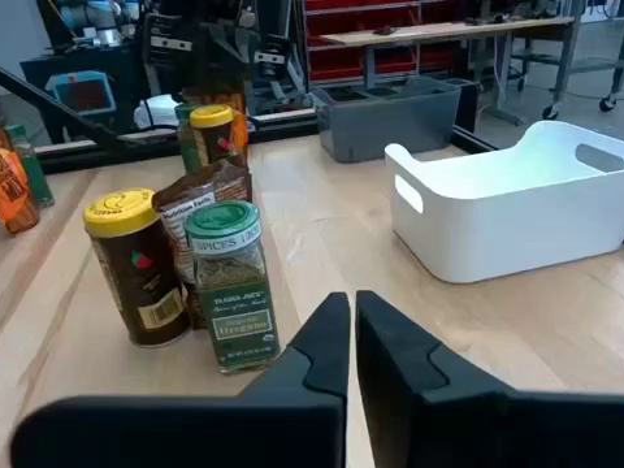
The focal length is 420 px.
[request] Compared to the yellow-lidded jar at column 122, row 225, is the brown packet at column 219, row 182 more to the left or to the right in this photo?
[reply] right
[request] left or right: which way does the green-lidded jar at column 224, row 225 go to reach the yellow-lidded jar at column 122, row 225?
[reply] left
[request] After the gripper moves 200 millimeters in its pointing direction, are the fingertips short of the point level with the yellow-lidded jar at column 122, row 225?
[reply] nope
